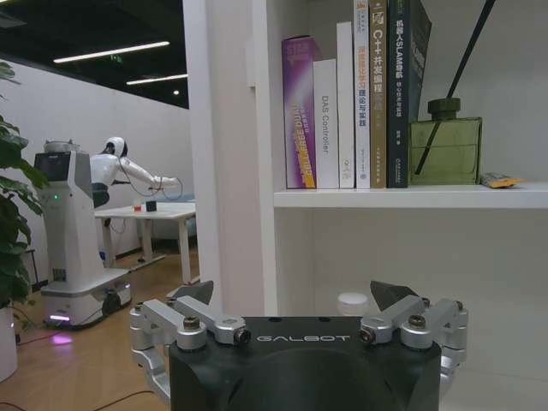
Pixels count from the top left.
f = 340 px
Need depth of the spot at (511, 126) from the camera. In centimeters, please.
~53.6 cm
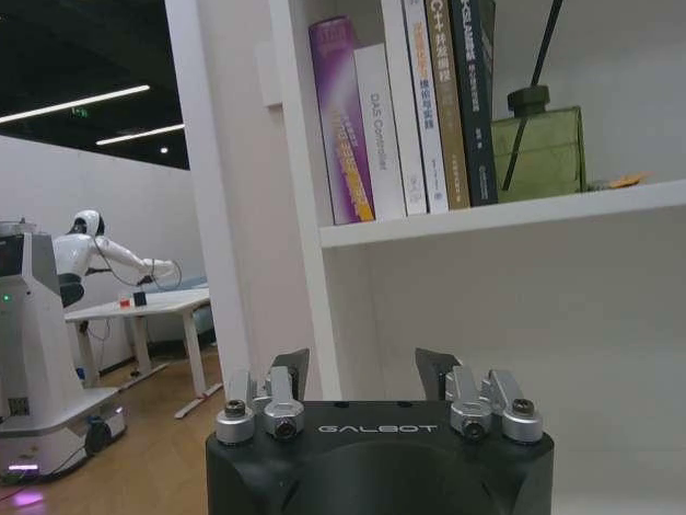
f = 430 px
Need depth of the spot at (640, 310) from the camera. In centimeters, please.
~55.5 cm
